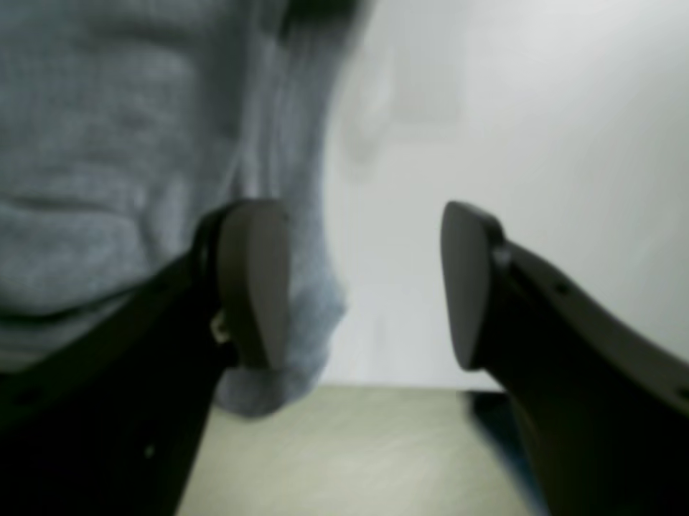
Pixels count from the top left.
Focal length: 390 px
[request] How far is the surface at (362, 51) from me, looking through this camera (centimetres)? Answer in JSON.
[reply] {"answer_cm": 18.0}
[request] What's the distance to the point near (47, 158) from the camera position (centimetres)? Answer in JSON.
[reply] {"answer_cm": 17.5}
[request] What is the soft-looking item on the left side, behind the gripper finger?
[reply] Grey cloth
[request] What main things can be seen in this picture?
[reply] Gripper fingers, grey cloth, white surface
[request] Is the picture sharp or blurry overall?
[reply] Blurry
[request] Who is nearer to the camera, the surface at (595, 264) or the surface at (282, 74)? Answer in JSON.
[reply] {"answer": "surface at (282, 74)"}
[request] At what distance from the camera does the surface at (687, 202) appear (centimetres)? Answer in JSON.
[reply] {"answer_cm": 20.1}
